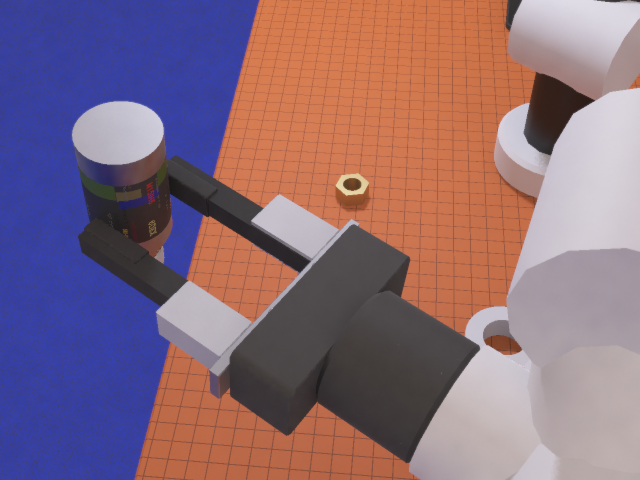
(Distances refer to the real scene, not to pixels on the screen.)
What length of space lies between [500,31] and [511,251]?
0.32 metres

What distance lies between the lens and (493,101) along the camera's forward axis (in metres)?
0.86

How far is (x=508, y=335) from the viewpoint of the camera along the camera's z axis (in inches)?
26.32

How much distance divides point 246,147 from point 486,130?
22.7 cm

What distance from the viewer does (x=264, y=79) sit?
2.921 ft

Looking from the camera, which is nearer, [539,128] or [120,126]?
[120,126]

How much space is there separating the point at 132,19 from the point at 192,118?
45.5 centimetres

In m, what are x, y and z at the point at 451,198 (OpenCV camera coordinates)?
(0.115, -0.036, 0.772)

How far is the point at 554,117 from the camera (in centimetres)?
72.8

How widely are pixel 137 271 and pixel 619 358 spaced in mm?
224

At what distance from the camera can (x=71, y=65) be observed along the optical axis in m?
2.19

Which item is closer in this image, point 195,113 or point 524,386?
point 524,386

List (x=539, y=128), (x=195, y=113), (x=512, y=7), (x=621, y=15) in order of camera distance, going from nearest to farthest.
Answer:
(x=621, y=15)
(x=539, y=128)
(x=512, y=7)
(x=195, y=113)

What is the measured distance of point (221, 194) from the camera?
46.0 cm

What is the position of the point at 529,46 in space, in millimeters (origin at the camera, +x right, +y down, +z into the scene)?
(164, -152, 691)

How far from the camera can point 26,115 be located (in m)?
2.06

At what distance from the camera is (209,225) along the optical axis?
0.75 m
